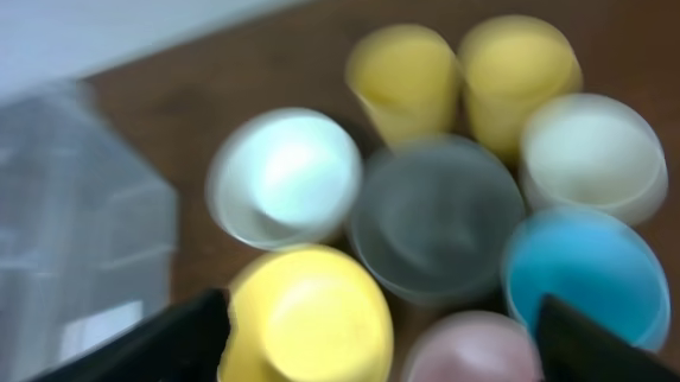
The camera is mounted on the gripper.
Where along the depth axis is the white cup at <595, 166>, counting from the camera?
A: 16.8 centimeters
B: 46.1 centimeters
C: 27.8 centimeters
C: 27.8 centimeters
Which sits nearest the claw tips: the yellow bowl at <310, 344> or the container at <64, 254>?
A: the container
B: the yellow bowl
B: the yellow bowl
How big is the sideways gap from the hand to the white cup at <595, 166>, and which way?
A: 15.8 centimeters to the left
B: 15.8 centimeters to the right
B: 15.8 centimeters to the right
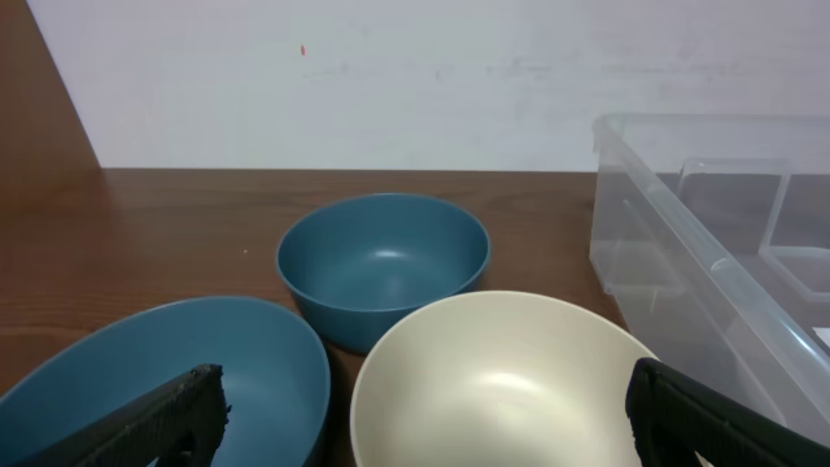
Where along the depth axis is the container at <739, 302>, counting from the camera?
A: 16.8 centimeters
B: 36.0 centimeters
A: 16.8 centimeters
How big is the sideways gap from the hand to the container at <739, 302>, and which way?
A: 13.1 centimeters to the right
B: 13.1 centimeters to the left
A: 13.1 centimeters to the right
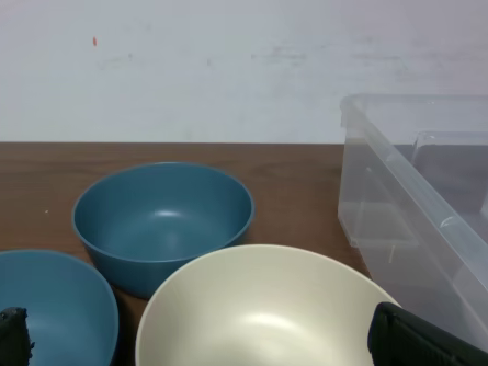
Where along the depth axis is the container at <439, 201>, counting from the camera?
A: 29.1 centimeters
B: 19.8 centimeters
B: 19.8 centimeters
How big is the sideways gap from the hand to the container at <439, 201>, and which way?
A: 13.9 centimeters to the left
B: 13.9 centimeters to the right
B: 13.9 centimeters to the right
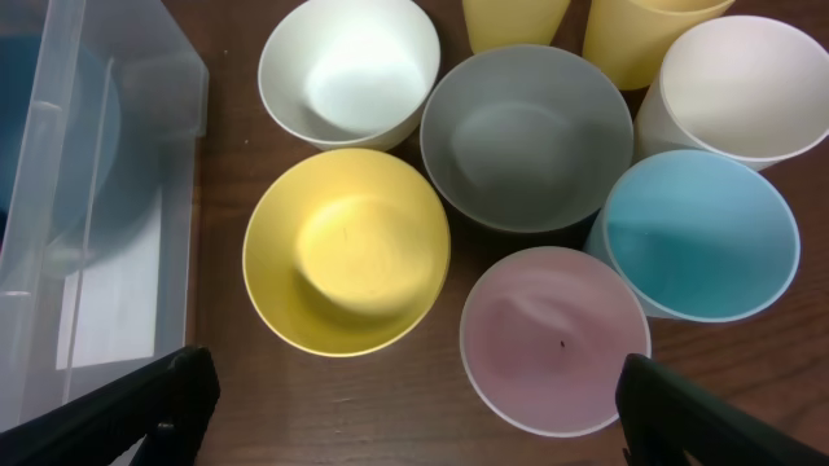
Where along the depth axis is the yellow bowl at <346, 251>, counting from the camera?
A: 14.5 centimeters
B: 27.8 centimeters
B: 27.8 centimeters
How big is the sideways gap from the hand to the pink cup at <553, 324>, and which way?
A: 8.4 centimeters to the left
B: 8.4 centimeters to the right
B: 8.4 centimeters to the right
